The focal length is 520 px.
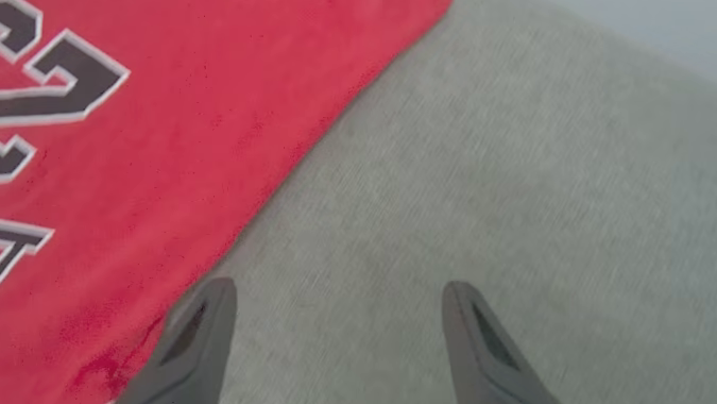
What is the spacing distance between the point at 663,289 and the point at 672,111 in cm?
10.8

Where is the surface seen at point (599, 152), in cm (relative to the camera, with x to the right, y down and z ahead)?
(12.9, -2.6, 28.6)

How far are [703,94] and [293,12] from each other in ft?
0.796

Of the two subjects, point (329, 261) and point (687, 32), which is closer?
point (329, 261)

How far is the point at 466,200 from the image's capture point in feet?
0.869

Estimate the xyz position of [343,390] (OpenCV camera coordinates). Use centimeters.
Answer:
(-0.7, 8.1, 22.5)

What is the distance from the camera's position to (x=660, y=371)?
246 millimetres

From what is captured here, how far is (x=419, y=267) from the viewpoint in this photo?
24.9cm

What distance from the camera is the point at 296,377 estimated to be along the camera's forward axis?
225mm

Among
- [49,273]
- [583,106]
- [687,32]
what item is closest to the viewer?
[49,273]

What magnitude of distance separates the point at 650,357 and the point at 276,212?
188 mm

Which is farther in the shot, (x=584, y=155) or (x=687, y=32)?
(x=687, y=32)

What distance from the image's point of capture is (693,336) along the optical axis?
0.255 metres

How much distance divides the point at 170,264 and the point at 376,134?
0.397 feet

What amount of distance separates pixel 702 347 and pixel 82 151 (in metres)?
0.309

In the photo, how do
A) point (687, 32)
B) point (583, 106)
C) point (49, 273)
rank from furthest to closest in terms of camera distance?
point (687, 32)
point (583, 106)
point (49, 273)

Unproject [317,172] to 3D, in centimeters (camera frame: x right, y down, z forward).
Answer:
(-2.1, -1.5, 26.2)

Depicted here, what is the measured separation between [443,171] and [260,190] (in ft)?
0.306

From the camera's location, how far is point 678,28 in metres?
0.433

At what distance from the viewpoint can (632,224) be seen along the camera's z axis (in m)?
0.272

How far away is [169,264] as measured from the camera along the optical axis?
0.228 meters

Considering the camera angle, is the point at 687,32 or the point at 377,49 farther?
the point at 687,32

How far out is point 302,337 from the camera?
231mm
